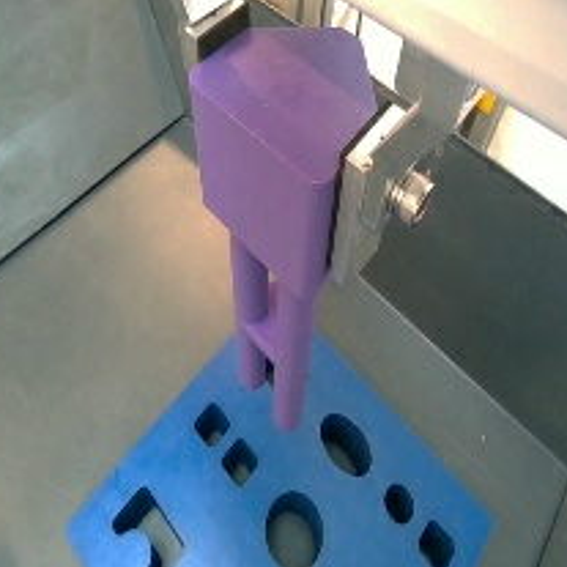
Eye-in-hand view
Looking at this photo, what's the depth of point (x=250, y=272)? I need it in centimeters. 17.5
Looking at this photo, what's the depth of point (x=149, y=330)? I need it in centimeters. 44.5
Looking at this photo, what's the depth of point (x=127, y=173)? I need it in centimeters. 54.1
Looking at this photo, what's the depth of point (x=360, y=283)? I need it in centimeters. 49.0
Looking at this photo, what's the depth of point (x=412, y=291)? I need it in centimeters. 44.4
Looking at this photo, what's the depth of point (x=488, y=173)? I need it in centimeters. 32.2
